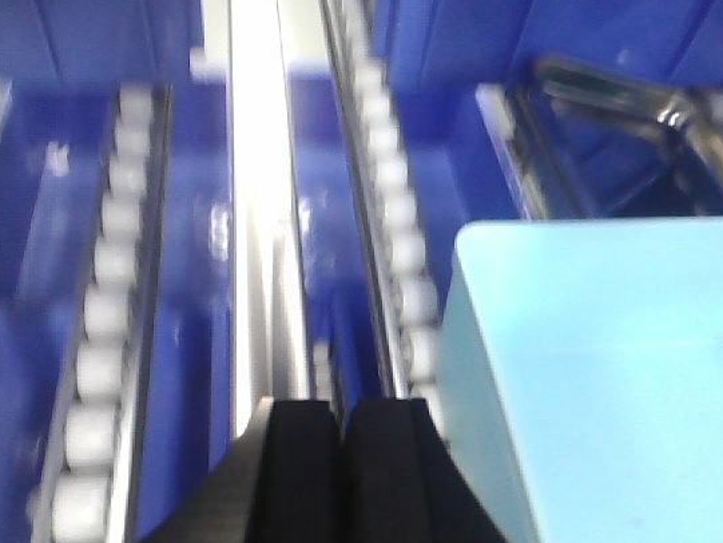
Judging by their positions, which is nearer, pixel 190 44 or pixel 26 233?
pixel 190 44

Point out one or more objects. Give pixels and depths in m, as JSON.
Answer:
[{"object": "pale blue bin", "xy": [615, 404], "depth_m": 0.364}]

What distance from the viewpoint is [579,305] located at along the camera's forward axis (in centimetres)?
35.0

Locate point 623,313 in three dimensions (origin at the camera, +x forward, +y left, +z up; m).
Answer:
(0.353, -0.136, -0.022)

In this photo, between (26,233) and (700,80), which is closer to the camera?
(700,80)

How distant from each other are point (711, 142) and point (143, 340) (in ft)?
1.544

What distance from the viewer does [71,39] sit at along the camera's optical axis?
467 millimetres

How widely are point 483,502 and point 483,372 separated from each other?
0.211 feet

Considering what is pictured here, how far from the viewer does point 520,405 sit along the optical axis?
36.8 cm

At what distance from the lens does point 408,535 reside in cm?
8.2

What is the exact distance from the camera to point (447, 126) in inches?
38.31

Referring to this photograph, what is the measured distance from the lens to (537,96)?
1.683 feet

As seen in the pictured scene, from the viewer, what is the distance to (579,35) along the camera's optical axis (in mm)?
522

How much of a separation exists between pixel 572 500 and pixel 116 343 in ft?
0.817

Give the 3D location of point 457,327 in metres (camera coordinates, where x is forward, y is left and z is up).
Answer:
(0.312, -0.045, -0.026)

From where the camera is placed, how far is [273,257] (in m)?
0.432

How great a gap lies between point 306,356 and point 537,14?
12.37 inches

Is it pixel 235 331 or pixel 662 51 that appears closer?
pixel 235 331
